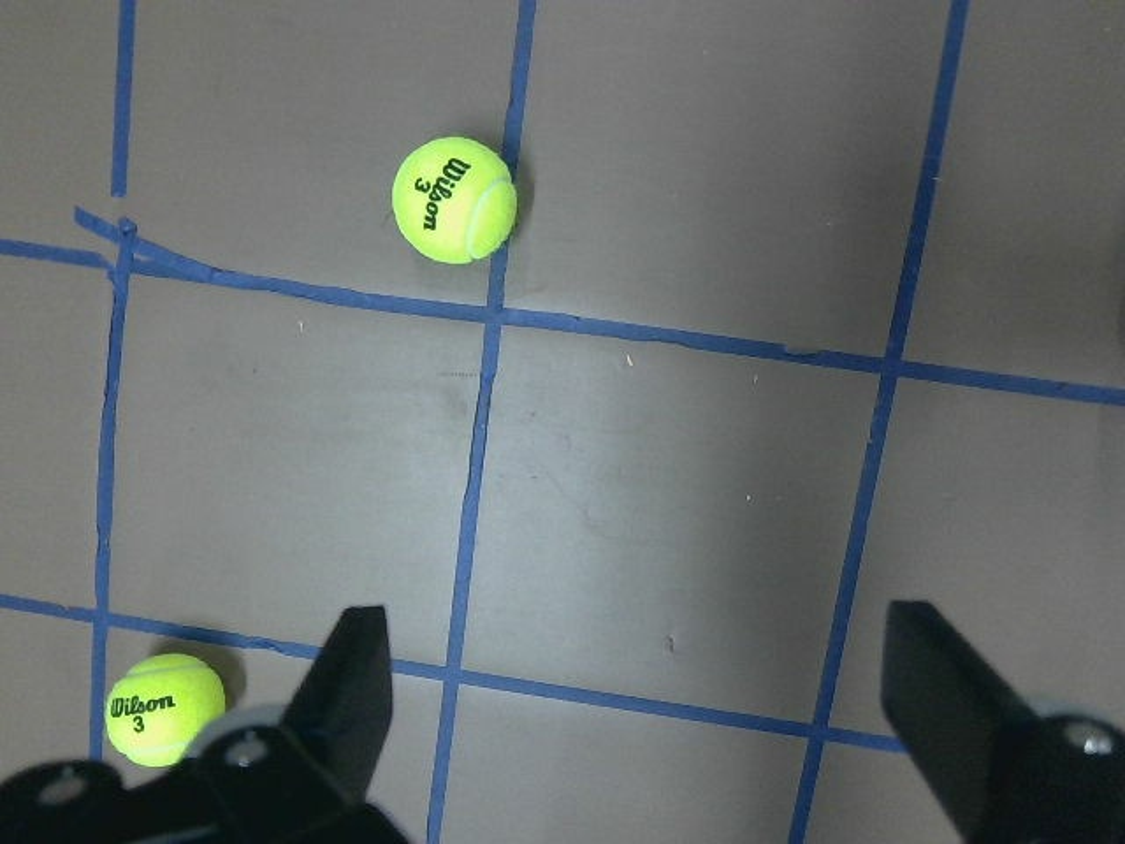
Edge to edge, the tennis ball near (450, 194) spans 65 millimetres.
The z-distance from the camera to the tennis ball near (450, 194) is 422 millimetres.
